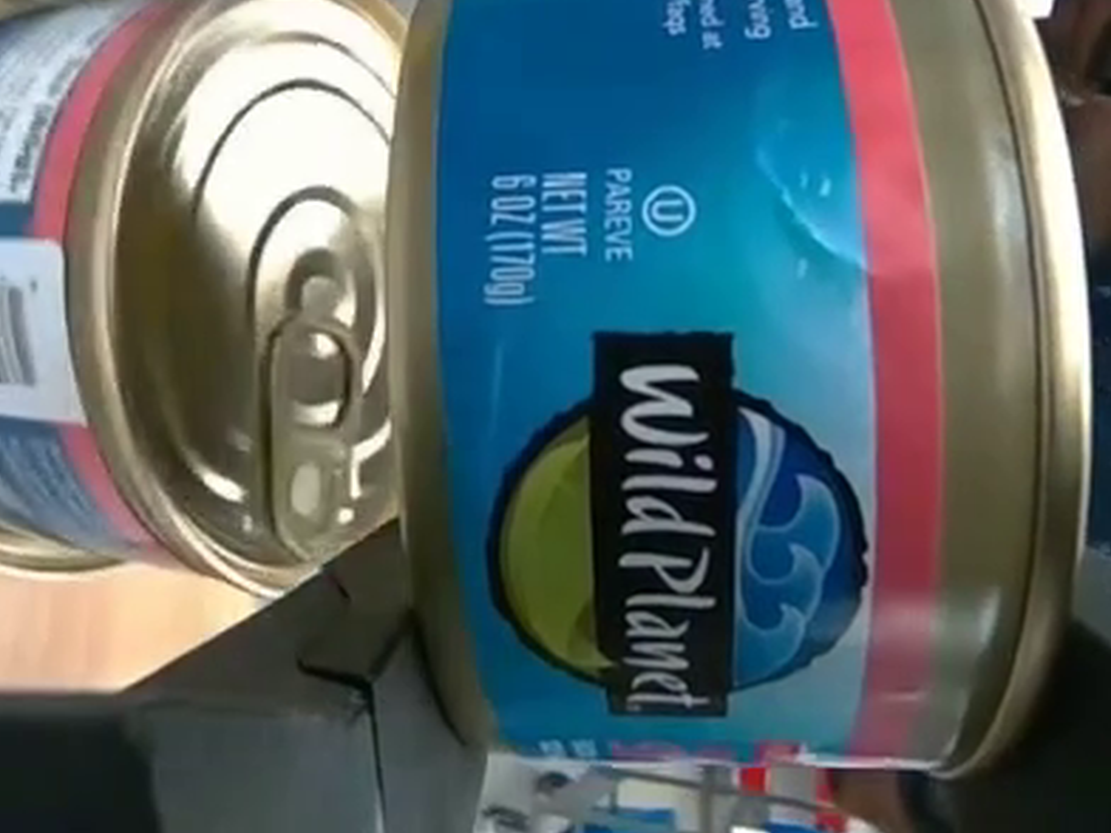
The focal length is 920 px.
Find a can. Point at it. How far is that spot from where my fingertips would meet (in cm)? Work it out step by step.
Where the fingertips would meet: at (705, 495), depth ≈ 11.0 cm
Can: at (741, 344), depth ≈ 6.2 cm
Forward = object depth - fingertip depth = 6.2 - 11.0 = -4.8 cm
Right of the fingertips ≈ -0.2 cm
Down from the fingertips ≈ -1.8 cm
Distance = √(forward² + right² + down²) = √((-4.8)² + (-0.2)² + (-1.8)²) = 5.1 cm
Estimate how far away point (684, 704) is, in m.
0.069
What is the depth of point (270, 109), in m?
0.107
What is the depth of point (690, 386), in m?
0.062
